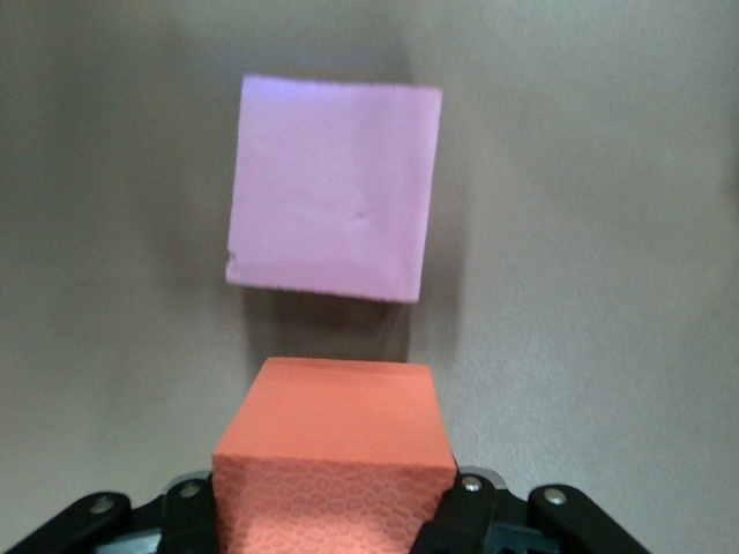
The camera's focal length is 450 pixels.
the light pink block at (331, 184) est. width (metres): 0.058
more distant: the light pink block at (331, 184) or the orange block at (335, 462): light pink block
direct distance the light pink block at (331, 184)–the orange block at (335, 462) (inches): 3.0
